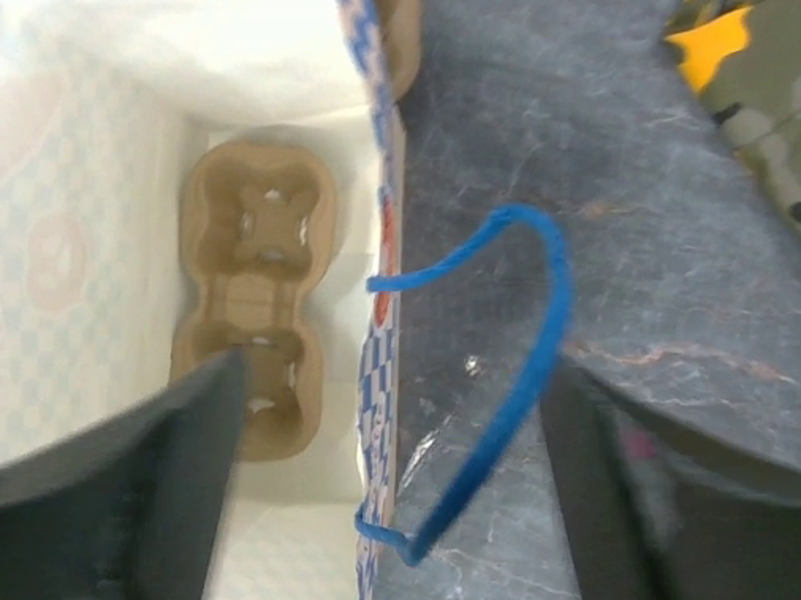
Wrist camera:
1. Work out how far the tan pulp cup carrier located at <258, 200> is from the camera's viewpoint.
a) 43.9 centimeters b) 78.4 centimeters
a)
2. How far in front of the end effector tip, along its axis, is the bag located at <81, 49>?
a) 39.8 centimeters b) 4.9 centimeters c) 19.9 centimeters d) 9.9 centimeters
c)
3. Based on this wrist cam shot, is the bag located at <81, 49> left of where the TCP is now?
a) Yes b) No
a)
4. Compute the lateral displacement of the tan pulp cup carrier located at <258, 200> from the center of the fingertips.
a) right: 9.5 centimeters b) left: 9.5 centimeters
b)
